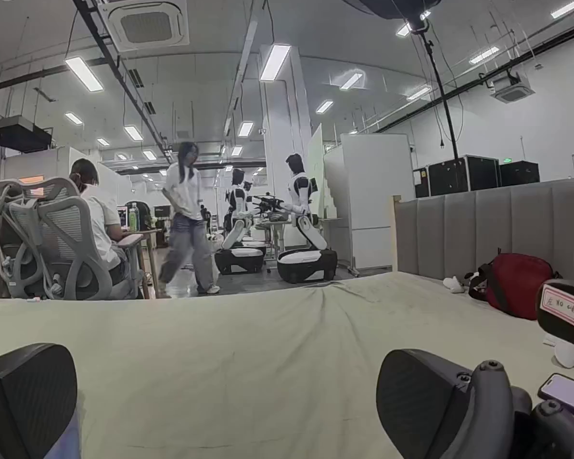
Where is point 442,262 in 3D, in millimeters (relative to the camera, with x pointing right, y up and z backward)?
(655, -140, -1046)

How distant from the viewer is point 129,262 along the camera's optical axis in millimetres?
1341

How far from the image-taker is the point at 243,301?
0.995 m

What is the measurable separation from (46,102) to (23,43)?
2.157 m

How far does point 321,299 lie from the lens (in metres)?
0.997

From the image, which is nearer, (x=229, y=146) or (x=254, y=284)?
(x=254, y=284)

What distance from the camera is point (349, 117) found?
24.486 ft

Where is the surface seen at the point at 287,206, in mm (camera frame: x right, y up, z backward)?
(3, 255, -3084)

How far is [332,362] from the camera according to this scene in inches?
21.10

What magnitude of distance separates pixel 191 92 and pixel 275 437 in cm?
810.3

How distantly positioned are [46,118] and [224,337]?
26.298ft

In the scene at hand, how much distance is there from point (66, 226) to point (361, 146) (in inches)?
129.77

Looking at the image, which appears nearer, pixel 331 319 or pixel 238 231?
pixel 331 319

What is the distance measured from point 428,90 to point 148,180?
8.683 m

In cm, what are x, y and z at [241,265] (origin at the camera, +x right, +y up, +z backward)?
(-63.0, -51.8, -382.2)

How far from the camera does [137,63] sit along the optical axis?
5.306m

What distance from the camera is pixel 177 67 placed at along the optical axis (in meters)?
5.791

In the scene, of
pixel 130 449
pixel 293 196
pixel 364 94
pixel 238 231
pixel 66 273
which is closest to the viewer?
pixel 130 449

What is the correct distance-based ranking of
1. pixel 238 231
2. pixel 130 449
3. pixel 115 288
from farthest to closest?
pixel 238 231 > pixel 115 288 > pixel 130 449

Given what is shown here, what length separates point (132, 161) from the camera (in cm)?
718.0

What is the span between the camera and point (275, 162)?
6.216 metres

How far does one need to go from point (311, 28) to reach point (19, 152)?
26.878 feet

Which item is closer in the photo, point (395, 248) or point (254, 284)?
point (395, 248)
